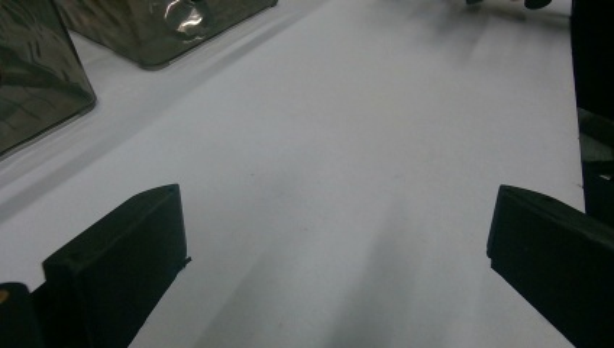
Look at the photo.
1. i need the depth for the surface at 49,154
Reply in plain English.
The estimated depth of the surface at 49,154 from the camera is 150 millimetres.
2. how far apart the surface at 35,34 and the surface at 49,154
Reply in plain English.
Going straight from the surface at 35,34 to the surface at 49,154 covers 53 millimetres.
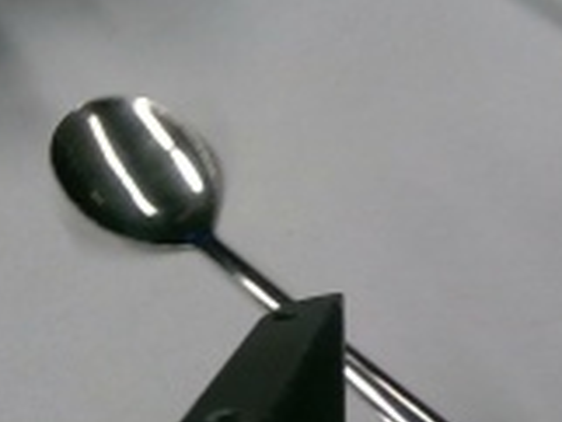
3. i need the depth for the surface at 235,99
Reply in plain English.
The estimated depth of the surface at 235,99 from the camera is 247 millimetres.
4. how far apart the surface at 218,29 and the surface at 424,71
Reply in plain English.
Going straight from the surface at 218,29 to the surface at 424,71 covers 80 millimetres.
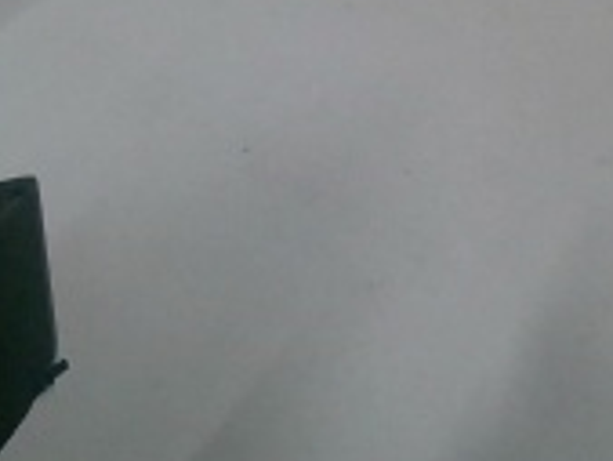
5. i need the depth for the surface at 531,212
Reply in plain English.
The estimated depth of the surface at 531,212 from the camera is 160 millimetres.
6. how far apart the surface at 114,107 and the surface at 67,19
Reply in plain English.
Going straight from the surface at 114,107 to the surface at 67,19 covers 30 millimetres.
